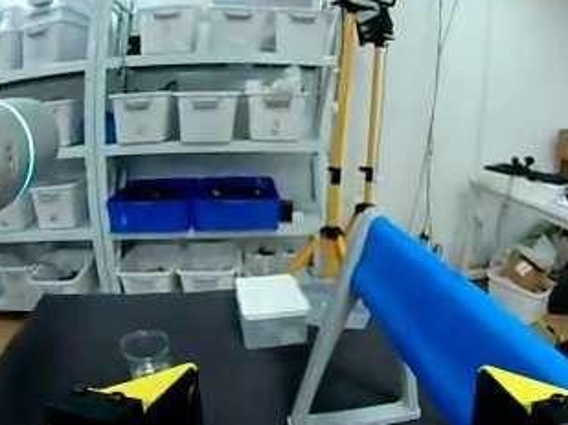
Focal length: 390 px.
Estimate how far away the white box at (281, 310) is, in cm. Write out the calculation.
True size ~ 11.2 cm
Opposite edges: (237, 314), (310, 309)
Size in pixels = sqrt((310 - 237)**2 + (314 - 309)**2) = 73 px
Distance = focal length * true size / size in pixels = 390 * 11.2 / 73 = 59.8 cm
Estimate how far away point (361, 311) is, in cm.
64.4
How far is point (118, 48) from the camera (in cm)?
161.8
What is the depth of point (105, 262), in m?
1.71
